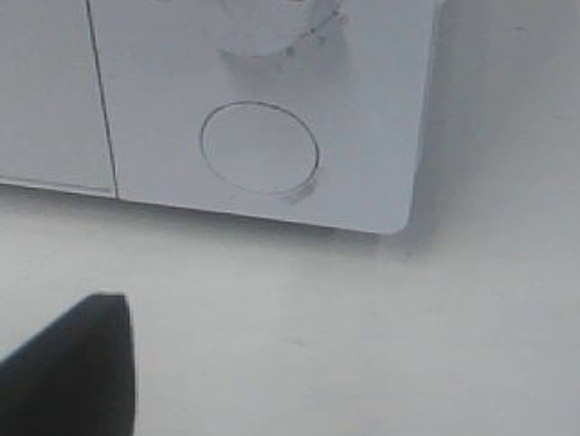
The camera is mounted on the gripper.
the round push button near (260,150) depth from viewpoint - 27 centimeters
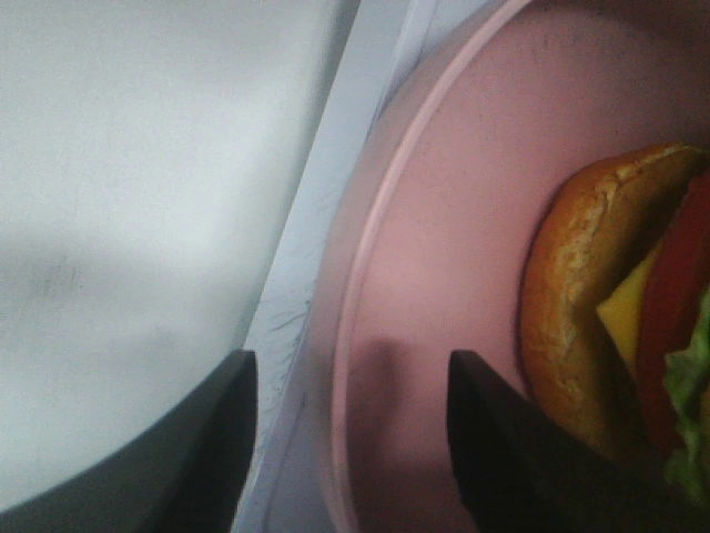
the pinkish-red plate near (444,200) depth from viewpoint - 16 centimeters
